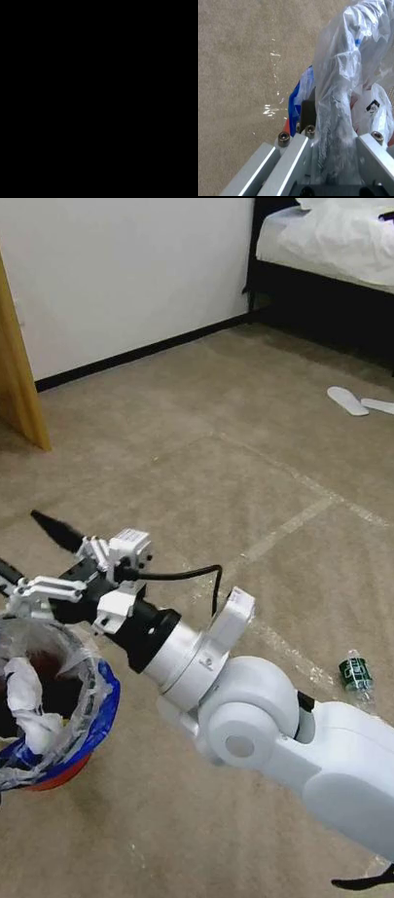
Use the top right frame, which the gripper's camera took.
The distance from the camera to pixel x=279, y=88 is 50.1 cm.
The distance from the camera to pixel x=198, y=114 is 39.4 cm.
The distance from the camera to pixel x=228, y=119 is 41.5 cm.
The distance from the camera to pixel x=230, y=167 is 38.3 cm.
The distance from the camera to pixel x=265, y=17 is 58.7 cm.
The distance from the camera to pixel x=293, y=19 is 64.6 cm.
